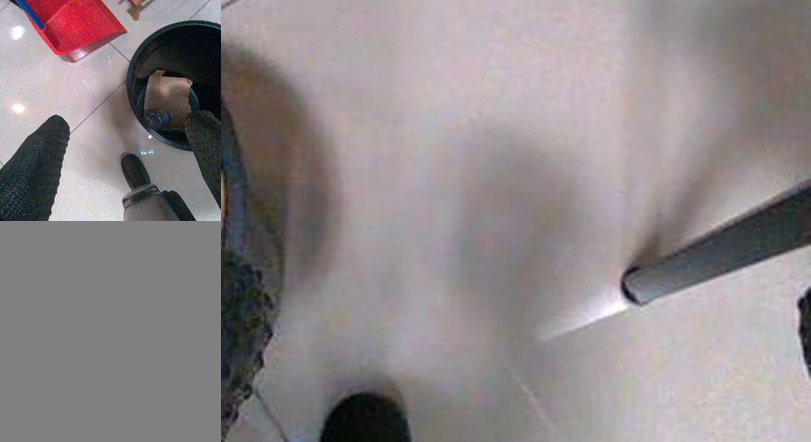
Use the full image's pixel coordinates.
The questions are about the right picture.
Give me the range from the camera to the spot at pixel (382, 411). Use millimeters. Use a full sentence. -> The spot at pixel (382, 411) appears at a camera distance of 615 mm.
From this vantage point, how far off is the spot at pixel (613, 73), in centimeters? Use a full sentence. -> The z-distance from the camera to the spot at pixel (613, 73) is 69.0 cm.
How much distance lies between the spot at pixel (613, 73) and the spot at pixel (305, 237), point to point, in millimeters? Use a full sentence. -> The spot at pixel (305, 237) lies at a distance from the spot at pixel (613, 73) of about 272 mm.
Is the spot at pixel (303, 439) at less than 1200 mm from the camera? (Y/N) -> Y
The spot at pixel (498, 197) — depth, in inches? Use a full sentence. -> Looking through the camera, the spot at pixel (498, 197) is about 26.1 in away.
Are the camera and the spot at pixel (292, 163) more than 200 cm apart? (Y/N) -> N
